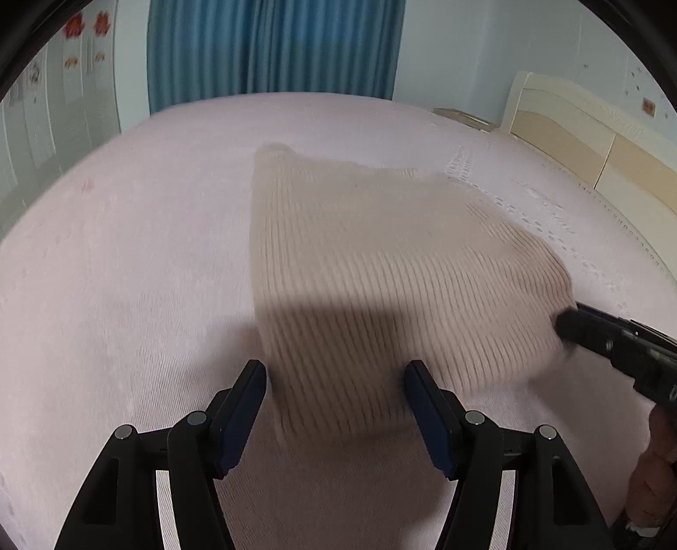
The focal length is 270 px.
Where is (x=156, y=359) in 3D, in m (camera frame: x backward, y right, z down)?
(-0.142, -0.121, 0.054)

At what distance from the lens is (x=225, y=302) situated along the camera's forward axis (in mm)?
181

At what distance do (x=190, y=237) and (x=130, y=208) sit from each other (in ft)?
0.558

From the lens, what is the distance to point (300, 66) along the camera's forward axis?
1556 millimetres

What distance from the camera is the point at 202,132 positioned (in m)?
0.559

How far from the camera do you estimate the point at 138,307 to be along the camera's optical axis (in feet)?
0.547

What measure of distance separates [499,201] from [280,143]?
429 millimetres

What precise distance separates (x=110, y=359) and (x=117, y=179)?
441 mm

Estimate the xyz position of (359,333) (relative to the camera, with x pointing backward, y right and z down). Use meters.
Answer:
(-0.134, 0.010, 0.030)

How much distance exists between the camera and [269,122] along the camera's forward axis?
62.4 centimetres

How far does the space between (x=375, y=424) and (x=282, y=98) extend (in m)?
1.291

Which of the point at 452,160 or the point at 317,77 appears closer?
the point at 452,160

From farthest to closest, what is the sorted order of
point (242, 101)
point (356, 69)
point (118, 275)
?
point (356, 69) > point (242, 101) > point (118, 275)

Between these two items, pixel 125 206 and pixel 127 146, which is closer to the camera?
pixel 125 206

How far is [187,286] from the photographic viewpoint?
0.611ft

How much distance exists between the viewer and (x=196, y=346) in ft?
0.502

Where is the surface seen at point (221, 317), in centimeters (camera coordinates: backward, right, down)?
(-17.2, -8.1, 2.8)

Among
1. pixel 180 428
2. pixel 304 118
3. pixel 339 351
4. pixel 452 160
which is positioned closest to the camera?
pixel 180 428

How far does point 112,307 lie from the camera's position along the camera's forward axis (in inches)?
6.49

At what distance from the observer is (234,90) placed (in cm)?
161.6

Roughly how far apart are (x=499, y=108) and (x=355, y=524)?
237.0cm

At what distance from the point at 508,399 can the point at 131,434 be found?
200 millimetres
